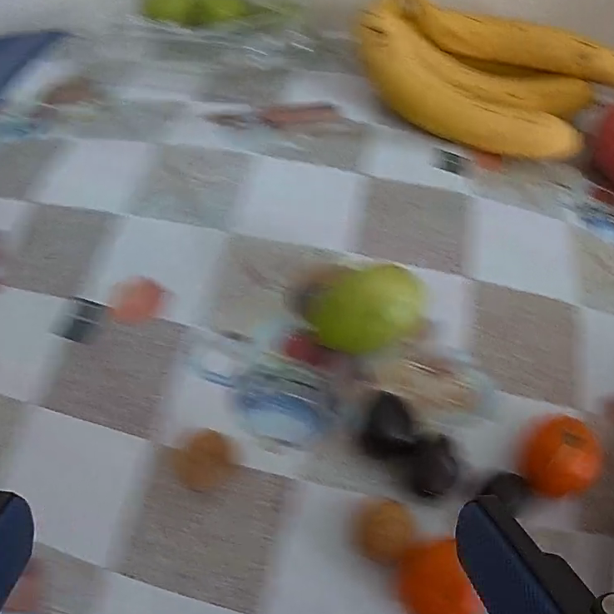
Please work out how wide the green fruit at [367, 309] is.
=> 1.4 inches
